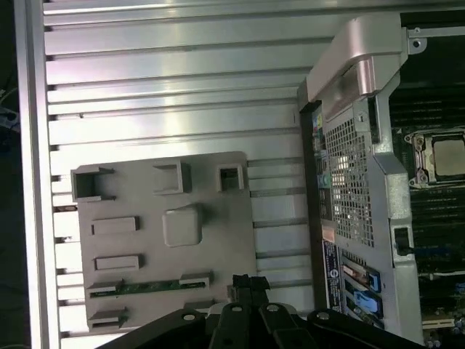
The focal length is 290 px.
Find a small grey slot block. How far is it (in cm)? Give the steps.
Location: (126, 225)
Endpoints: (92, 227), (137, 224)
Size in the image = √((137 − 92)² + (227 − 224)²) = 45 px
Real size ≈ 5.6 cm
Depth = focal length × real size ÷ size in the image = 290 × 5.6 ÷ 45 = 36.1 cm
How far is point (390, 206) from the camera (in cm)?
20.5
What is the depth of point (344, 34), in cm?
22.3
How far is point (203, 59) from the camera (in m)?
0.378
